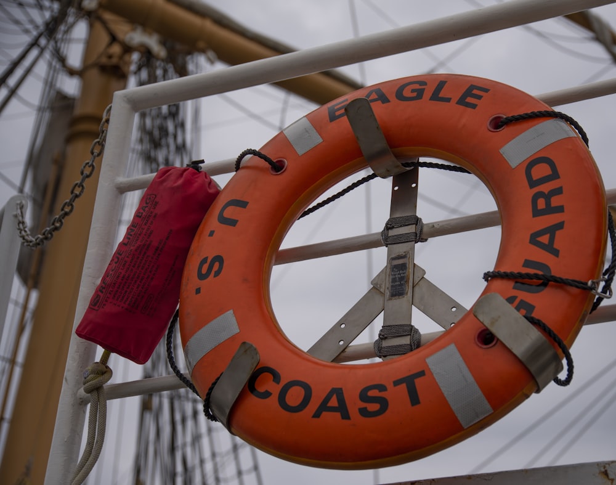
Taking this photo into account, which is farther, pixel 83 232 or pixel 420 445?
pixel 83 232

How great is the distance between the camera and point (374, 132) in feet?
4.82

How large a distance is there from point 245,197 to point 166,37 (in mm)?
4467

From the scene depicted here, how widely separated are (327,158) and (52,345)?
3.35 metres

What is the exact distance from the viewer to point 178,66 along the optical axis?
619cm

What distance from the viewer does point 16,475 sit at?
427cm

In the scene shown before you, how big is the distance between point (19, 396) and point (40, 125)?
1972 mm

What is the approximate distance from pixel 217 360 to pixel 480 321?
0.45 m

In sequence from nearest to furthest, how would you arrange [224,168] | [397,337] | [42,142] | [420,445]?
[420,445] < [397,337] < [224,168] < [42,142]

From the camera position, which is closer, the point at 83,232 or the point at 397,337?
the point at 397,337

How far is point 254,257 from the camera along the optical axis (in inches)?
57.3

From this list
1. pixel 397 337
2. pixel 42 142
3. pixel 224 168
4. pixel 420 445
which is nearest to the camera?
pixel 420 445

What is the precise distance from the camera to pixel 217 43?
18.3ft

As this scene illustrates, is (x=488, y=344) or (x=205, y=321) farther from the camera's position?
(x=205, y=321)

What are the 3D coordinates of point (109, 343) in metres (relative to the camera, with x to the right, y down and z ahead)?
(-0.37, 0.19, 1.50)

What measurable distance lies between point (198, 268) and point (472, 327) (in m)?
0.53

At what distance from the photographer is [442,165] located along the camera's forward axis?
1.58 meters

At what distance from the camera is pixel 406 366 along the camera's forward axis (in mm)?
1196

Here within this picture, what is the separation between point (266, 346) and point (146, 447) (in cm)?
480

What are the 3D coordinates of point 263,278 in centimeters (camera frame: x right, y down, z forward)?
(-8, 6, 146)

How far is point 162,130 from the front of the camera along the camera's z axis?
6.41 m

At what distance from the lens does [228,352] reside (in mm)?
1348

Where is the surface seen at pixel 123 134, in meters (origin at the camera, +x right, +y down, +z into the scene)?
(-0.42, -0.24, 1.82)
